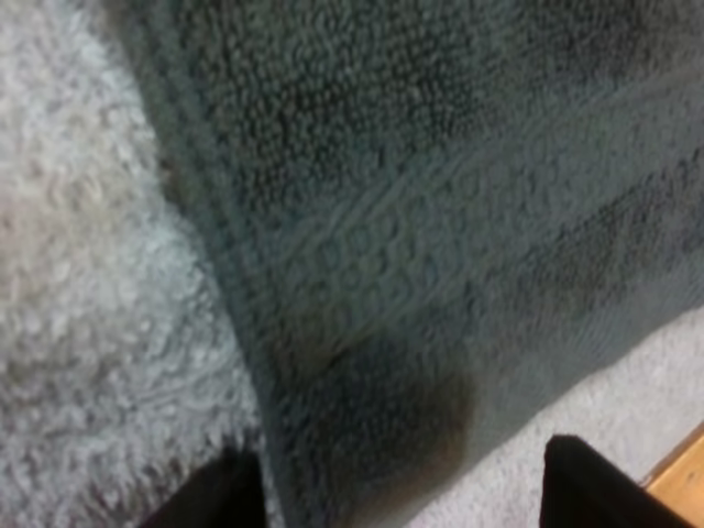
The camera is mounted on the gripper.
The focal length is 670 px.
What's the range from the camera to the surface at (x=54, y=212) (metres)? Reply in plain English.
Measured from the camera, the surface at (x=54, y=212) is 0.078 metres away.
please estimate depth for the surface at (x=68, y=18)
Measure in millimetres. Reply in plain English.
Seen from the camera, the surface at (x=68, y=18) lies at a depth of 72 millimetres.
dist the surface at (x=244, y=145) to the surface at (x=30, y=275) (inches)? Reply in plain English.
The distance separating the surface at (x=244, y=145) and the surface at (x=30, y=275) is roughly 1.2 inches.
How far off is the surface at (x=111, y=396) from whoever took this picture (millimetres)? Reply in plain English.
The surface at (x=111, y=396) appears at a camera distance of 89 millimetres.
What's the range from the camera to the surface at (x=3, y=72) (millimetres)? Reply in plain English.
The z-distance from the camera to the surface at (x=3, y=72) is 70 millimetres.
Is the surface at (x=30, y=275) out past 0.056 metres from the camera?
Yes.
